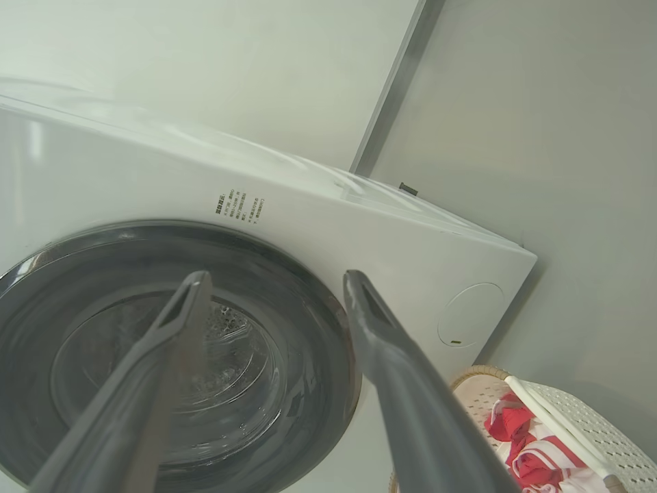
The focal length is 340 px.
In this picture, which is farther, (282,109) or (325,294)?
(282,109)

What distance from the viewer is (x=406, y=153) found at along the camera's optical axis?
102.6 centimetres

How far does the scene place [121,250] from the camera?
0.33m

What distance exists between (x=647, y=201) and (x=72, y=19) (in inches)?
45.58

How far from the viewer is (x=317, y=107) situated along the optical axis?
3.256ft

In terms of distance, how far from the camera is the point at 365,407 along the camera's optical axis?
1.718 ft

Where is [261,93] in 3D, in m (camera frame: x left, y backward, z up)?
(0.185, -0.934, 0.417)

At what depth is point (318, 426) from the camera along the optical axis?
493mm

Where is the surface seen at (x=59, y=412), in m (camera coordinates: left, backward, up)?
(0.363, -0.396, -0.224)

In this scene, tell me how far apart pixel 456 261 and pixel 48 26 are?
1.04 m

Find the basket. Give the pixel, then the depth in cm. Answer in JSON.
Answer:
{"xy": [590, 425], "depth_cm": 34.1}

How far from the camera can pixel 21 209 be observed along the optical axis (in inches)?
11.90

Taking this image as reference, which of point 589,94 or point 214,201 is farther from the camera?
point 589,94

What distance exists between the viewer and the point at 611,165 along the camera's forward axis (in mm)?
510

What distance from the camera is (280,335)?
1.414 ft

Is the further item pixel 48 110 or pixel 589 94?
pixel 589 94

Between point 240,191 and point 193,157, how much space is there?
0.06 m

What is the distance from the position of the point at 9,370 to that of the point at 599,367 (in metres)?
0.73
